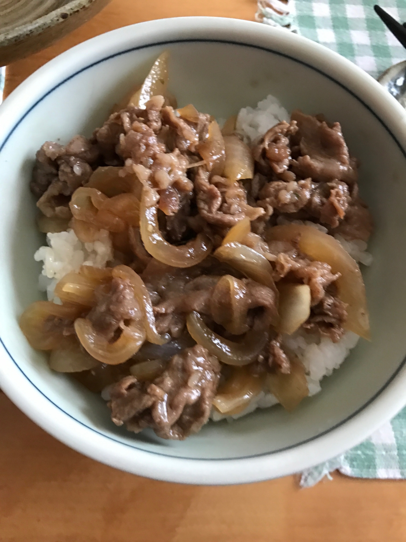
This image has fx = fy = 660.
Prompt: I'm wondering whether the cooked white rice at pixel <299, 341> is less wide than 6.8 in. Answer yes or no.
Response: yes

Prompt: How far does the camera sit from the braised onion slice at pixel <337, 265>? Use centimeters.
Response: about 26.7 cm

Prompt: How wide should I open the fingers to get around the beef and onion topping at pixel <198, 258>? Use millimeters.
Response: about 135 mm

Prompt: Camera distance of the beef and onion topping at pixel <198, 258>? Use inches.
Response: about 10.4 in

